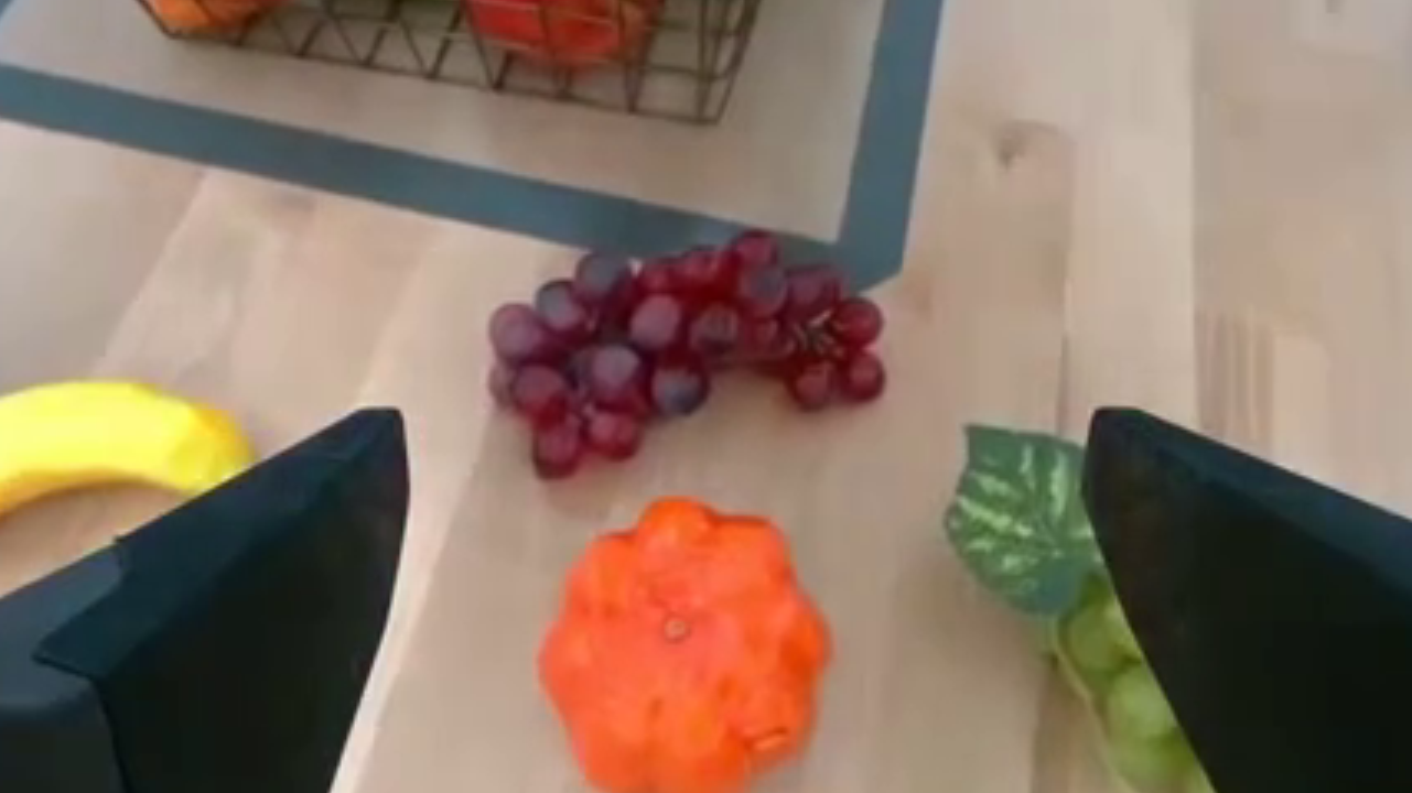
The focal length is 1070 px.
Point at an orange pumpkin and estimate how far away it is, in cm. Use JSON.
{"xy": [686, 649], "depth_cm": 26.9}
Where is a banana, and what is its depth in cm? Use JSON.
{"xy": [90, 431], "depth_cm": 32.6}
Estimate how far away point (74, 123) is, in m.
0.43
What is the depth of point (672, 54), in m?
0.45
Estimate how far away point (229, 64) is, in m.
0.45
